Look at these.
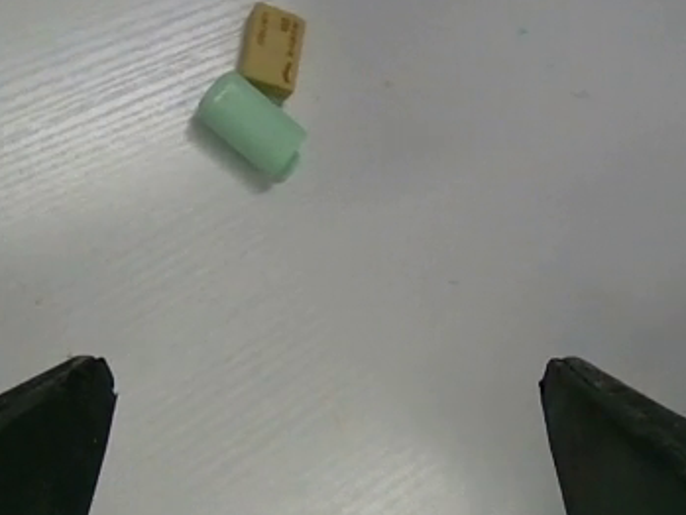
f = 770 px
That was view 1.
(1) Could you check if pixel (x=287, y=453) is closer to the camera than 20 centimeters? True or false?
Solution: false
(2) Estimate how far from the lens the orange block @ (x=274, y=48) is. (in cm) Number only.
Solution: 31.0
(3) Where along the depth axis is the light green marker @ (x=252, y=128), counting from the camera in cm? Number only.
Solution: 29.7
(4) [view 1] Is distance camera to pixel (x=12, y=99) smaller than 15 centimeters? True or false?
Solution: false
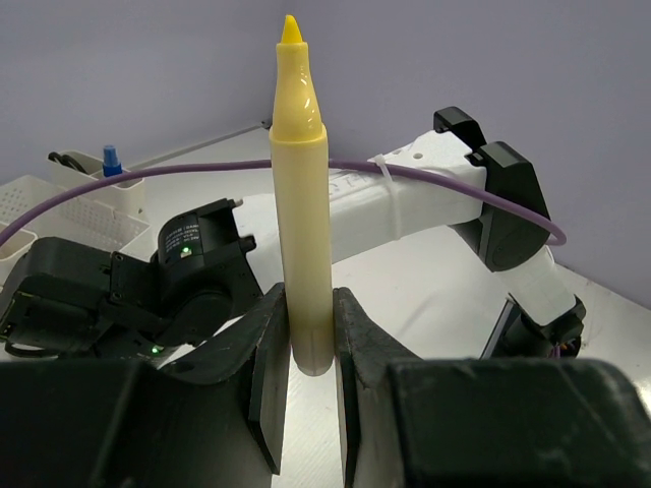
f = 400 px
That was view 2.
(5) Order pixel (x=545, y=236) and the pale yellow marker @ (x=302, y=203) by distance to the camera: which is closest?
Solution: pale yellow marker @ (x=302, y=203)
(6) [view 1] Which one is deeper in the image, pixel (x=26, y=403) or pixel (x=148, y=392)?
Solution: pixel (x=148, y=392)
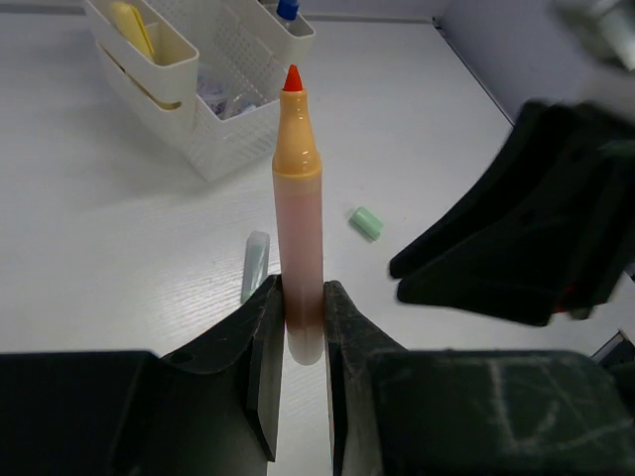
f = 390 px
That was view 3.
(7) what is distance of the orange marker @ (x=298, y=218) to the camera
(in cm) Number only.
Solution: 11.2
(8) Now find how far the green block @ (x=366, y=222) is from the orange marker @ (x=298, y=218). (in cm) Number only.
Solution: 38.4
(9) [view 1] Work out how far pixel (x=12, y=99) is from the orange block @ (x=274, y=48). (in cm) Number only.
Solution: 10.0
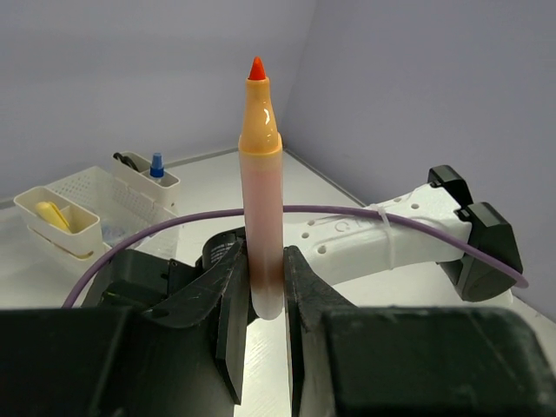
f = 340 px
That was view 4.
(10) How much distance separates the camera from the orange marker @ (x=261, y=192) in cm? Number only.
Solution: 11.1
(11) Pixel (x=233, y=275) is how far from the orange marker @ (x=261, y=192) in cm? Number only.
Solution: 2.8
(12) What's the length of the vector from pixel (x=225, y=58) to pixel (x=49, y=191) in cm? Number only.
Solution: 51.6
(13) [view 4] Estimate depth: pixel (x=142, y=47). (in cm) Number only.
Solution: 65.7
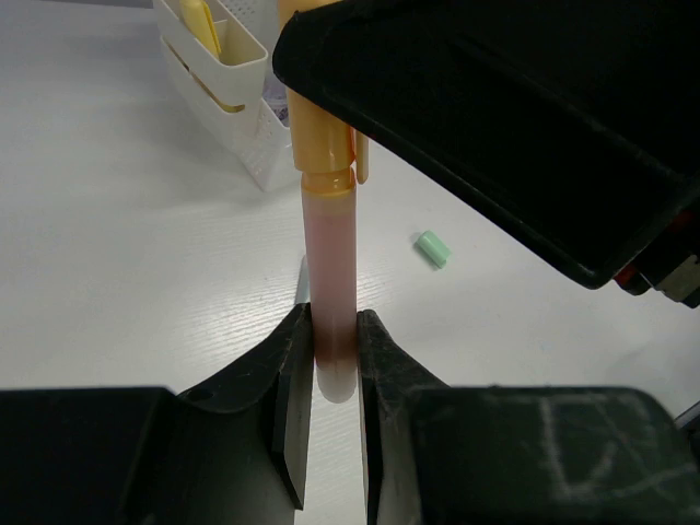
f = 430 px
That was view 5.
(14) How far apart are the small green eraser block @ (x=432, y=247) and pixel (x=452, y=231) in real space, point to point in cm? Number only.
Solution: 5.9
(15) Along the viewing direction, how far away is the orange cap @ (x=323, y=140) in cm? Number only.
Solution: 9.7
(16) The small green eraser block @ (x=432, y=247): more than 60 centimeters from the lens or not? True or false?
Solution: false
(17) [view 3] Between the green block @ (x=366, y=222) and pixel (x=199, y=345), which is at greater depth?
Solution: green block @ (x=366, y=222)
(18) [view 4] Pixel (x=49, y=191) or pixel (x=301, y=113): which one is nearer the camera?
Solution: pixel (x=49, y=191)
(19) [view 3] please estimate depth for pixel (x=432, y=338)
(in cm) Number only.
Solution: 46.0
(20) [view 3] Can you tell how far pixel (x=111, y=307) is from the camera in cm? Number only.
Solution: 35.0
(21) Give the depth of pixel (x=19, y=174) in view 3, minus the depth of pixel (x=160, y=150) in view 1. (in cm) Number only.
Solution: 7.9
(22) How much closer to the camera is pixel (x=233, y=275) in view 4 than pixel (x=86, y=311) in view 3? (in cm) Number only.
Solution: 23.7
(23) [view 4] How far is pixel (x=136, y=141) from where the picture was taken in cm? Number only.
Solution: 77.7
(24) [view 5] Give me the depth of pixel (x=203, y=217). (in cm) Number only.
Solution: 42.7
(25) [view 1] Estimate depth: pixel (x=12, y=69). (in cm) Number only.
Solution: 28.1
